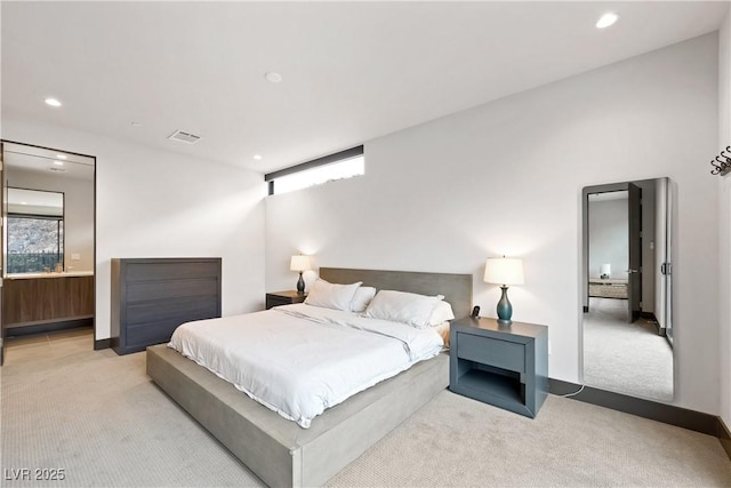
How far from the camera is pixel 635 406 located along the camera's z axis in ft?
8.01

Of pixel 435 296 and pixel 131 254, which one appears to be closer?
pixel 435 296

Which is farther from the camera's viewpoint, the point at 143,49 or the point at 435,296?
the point at 435,296

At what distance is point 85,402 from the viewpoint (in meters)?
2.64

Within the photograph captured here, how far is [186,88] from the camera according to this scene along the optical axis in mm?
2930

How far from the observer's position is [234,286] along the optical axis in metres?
5.47

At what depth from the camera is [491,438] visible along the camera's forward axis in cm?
215

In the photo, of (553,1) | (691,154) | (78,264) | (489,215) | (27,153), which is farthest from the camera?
(78,264)

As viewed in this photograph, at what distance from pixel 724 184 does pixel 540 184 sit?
1.14 metres

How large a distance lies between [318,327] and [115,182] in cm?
362

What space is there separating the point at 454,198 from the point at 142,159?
4.37 m

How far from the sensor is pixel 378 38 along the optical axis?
2.26m

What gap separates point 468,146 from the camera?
338 cm

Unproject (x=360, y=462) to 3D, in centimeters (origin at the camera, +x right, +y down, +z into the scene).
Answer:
(-3, 132, 189)

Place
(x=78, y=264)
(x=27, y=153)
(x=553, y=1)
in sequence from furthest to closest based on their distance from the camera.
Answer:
(x=78, y=264) → (x=27, y=153) → (x=553, y=1)

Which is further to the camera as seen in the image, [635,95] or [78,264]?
[78,264]

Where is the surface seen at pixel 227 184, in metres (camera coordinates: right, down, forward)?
(-2.39, -1.03, 5.42)

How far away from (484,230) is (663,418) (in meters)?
1.98

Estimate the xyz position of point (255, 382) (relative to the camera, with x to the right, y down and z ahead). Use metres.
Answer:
(-0.72, 0.90, 2.03)

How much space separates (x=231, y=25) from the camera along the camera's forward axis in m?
2.13

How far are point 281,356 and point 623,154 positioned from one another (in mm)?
3115

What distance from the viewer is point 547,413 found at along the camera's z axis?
2.49 metres

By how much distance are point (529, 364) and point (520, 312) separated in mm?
688
